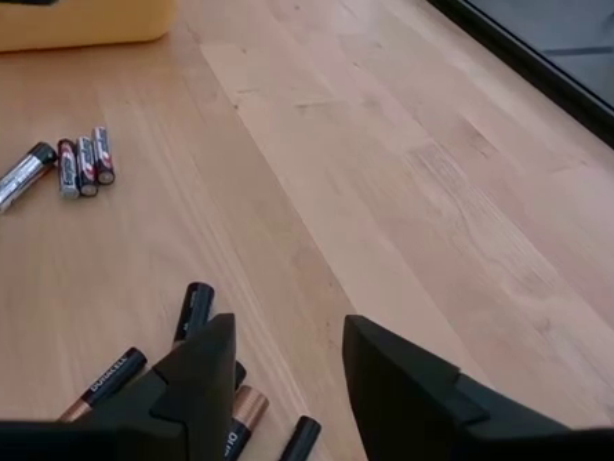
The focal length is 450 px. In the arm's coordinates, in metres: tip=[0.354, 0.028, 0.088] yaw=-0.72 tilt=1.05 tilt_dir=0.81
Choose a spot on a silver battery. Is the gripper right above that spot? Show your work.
Silver battery: pixel (20, 177)
Spot straight below the gripper: (257, 448)
Offset right in the picture ≈ -0.132 m
Offset up in the picture ≈ 0.134 m
Picture right, in the arm's axes = (cos(yaw), sin(yaw)) = (cos(-0.72), sin(-0.72)) = (0.752, -0.659)
Picture up, in the arm's axes = (-sin(yaw), cos(yaw)) = (0.659, 0.752)
Move = offset right · picture right + offset up · picture up = -0.132 · (0.752, -0.659) + 0.134 · (0.659, 0.752) = (-0.011, 0.188) m
New position = tip + move = (0.354, 0.028) + (-0.011, 0.188) = (0.343, 0.216) m
Length of the move = √((-0.011)² + 0.188²) = 0.188 m
Lined up (within 0.02 m)? 0.188 ≥ 0.02, so no
